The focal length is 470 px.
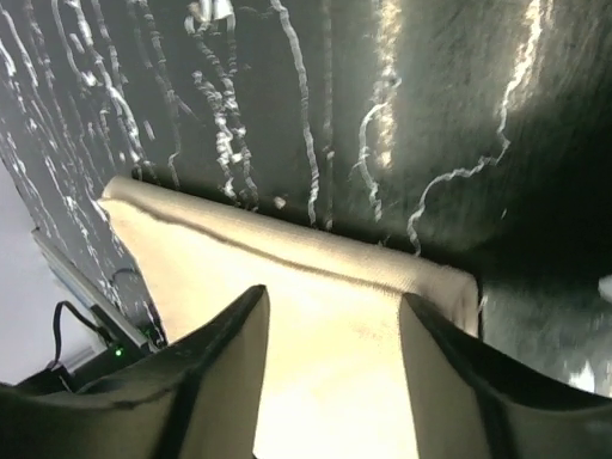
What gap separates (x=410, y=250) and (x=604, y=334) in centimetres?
5.9

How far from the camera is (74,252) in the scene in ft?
1.901

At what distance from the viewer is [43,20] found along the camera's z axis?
289mm

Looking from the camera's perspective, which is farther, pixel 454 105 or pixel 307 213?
pixel 307 213

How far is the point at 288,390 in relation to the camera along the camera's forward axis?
0.876 ft

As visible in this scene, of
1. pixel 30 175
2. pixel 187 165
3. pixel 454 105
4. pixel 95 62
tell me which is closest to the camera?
pixel 454 105

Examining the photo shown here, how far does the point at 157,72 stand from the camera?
0.712 ft

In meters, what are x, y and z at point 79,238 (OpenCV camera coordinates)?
(-0.243, 0.010, 0.517)

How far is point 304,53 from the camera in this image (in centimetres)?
14.4

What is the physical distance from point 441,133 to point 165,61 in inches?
5.40

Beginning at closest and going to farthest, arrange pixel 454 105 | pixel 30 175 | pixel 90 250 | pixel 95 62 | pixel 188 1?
pixel 454 105, pixel 188 1, pixel 95 62, pixel 90 250, pixel 30 175

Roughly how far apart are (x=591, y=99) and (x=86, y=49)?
257 millimetres

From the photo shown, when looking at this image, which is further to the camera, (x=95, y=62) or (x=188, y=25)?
(x=95, y=62)

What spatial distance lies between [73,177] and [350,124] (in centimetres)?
34.5

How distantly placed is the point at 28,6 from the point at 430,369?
327mm

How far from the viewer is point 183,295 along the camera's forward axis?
0.293 meters

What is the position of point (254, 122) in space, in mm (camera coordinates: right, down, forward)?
(-20, -41, 180)

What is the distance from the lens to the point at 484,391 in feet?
0.224

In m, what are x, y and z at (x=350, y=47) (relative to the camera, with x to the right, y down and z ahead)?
(0.013, -0.051, 0.130)

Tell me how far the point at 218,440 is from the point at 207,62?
0.145 m

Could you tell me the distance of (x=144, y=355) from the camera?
1.821 ft

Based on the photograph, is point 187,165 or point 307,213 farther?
point 187,165

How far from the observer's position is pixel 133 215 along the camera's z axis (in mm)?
268
